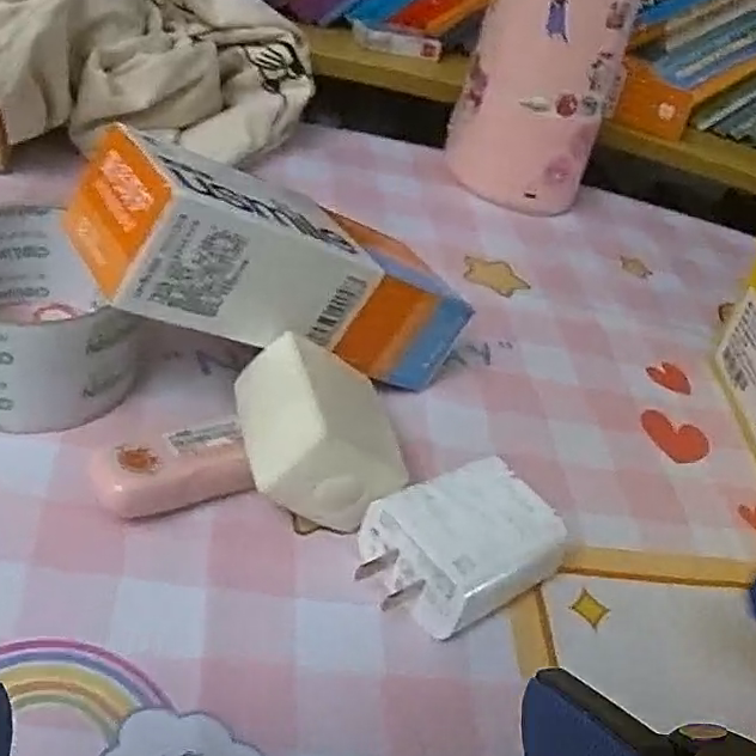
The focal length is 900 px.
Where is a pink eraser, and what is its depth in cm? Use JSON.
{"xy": [169, 468], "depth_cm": 26.3}
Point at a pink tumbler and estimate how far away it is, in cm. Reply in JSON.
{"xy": [549, 67], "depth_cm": 43.0}
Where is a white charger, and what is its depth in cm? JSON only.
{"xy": [462, 547], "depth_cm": 25.2}
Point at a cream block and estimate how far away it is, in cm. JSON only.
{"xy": [322, 436], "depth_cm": 25.5}
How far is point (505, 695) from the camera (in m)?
0.25
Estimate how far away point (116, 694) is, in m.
0.23
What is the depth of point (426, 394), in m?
0.34
